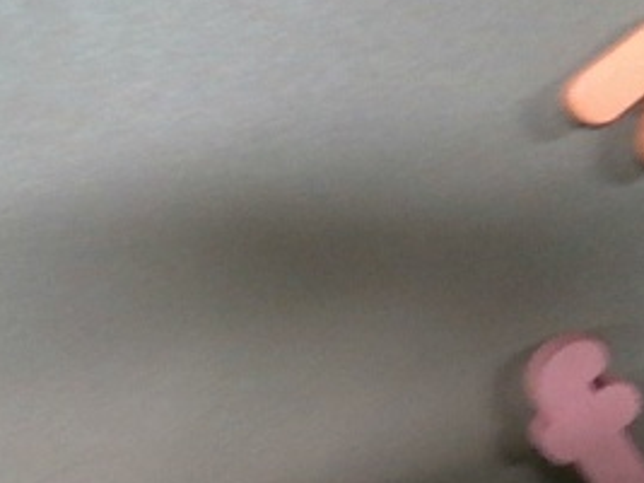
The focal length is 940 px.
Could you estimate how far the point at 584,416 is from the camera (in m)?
0.153

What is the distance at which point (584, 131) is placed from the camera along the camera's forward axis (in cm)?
15.5

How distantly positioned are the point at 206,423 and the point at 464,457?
0.146 feet

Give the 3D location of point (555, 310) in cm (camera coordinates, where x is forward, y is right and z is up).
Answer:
(15.8, 3.9, -1.2)

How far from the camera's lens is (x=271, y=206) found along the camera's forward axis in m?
0.153

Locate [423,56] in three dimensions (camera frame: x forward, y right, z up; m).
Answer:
(0.152, 0.016, 0.029)

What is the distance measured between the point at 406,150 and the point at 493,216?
1.8 cm

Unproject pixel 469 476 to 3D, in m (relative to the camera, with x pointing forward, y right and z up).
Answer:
(0.160, 0.025, -0.040)

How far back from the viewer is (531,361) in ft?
0.518

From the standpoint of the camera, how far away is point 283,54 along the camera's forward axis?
15.1 cm

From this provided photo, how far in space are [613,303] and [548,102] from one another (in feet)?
0.115

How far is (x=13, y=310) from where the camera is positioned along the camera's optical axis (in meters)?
0.153

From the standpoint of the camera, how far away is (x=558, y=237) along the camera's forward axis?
0.514 ft

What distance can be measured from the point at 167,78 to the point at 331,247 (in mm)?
38

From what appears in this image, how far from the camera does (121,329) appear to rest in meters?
0.154

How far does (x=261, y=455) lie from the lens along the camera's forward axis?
15.8 cm

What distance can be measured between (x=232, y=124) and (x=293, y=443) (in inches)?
2.14
